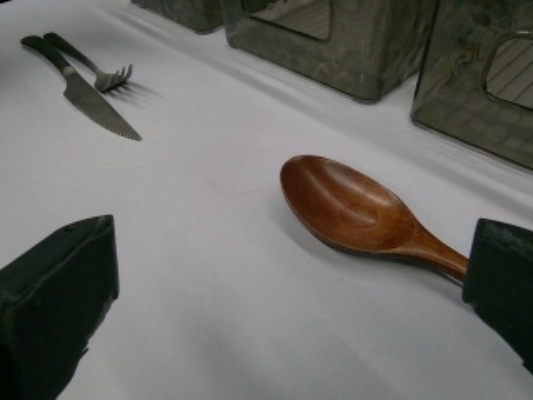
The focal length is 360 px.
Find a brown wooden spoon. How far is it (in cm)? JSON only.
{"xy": [353, 214], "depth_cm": 15.7}
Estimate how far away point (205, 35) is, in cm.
32.4
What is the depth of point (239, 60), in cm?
28.5
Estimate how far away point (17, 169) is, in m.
0.226
